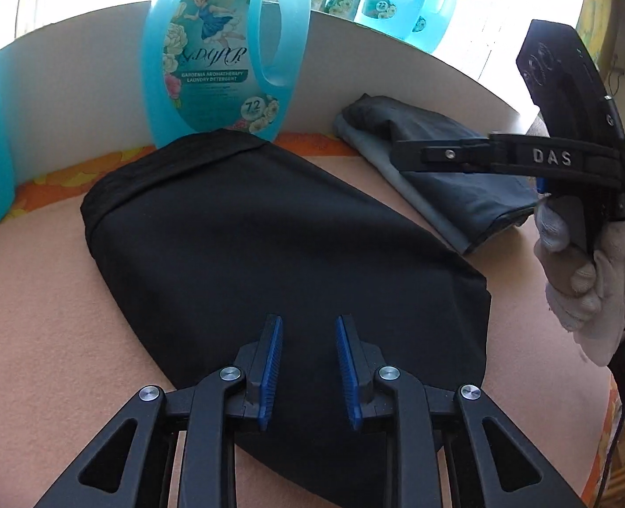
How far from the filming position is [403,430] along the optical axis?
0.054m

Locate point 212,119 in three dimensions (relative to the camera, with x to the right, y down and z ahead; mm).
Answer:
(-95, -127, 221)

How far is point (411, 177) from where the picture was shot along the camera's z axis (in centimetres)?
27.8

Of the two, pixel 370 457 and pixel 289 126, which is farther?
pixel 289 126

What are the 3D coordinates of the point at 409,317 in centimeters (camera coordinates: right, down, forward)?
(6.1, 4.0, 15.8)

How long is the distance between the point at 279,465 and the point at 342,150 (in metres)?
0.355

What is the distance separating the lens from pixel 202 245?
0.493 ft

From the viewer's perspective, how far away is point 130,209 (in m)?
0.149

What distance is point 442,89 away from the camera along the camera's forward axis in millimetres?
405

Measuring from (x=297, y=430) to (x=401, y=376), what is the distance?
0.201 ft

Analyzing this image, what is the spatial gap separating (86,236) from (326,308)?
0.172 meters

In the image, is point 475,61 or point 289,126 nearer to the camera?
point 289,126

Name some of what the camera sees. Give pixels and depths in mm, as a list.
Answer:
- big translucent detergent jug (222, 43): 167 mm
- folded pants (271, 242): 164 mm

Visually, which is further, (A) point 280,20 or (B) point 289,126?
(B) point 289,126

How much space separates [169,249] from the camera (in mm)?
142

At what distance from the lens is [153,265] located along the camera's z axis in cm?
13.3

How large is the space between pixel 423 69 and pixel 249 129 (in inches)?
13.07

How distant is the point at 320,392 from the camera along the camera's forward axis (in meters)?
0.116
